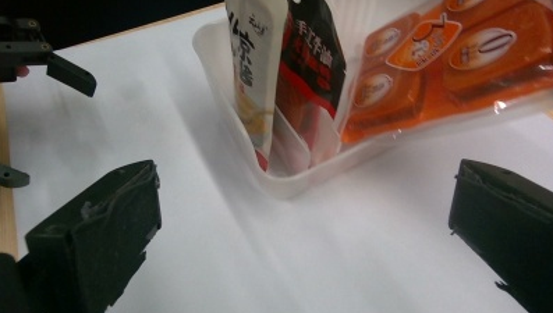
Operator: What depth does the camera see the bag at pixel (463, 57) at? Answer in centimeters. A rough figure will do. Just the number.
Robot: 20
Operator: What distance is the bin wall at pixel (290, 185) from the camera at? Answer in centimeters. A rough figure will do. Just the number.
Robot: 24
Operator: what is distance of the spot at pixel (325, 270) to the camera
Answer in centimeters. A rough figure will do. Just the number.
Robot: 23
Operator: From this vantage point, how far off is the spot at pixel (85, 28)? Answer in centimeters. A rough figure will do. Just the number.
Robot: 101
